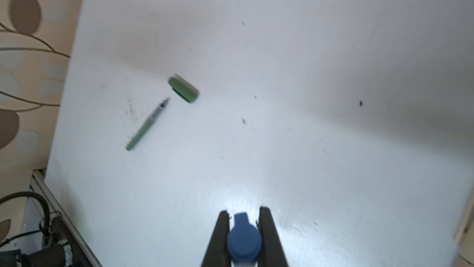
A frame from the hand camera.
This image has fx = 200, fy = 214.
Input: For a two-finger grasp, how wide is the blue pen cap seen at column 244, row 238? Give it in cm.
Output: About 1.2 cm, judging by the image.
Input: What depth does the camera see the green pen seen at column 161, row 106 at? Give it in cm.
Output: 30.9 cm, roughly.
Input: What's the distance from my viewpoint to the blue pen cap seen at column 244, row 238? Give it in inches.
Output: Close to 2.8 in.
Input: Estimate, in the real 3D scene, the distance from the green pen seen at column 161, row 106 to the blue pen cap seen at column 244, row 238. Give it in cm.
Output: The distance is about 27.4 cm.
